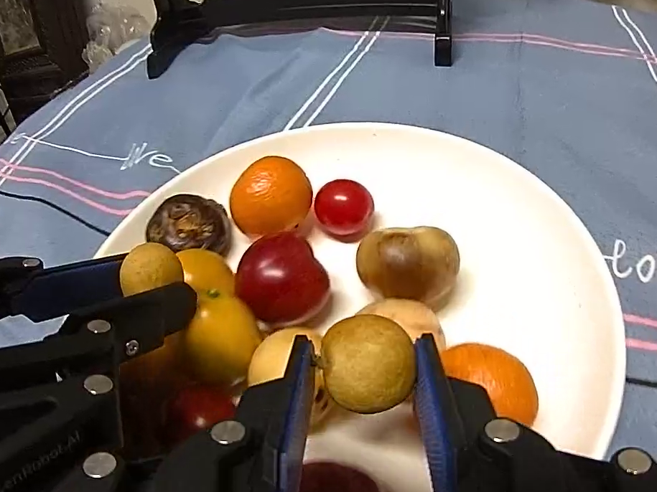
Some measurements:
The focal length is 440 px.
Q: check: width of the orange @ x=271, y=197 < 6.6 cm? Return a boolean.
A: true
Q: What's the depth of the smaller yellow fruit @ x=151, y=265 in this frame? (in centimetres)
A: I'd say 14.5 cm.
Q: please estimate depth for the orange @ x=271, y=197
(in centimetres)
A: I'd estimate 21.3 cm.
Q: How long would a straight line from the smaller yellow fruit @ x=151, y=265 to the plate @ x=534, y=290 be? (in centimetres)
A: Just about 16.5 cm.
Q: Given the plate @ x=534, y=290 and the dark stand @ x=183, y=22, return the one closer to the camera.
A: The plate is closer to the camera.
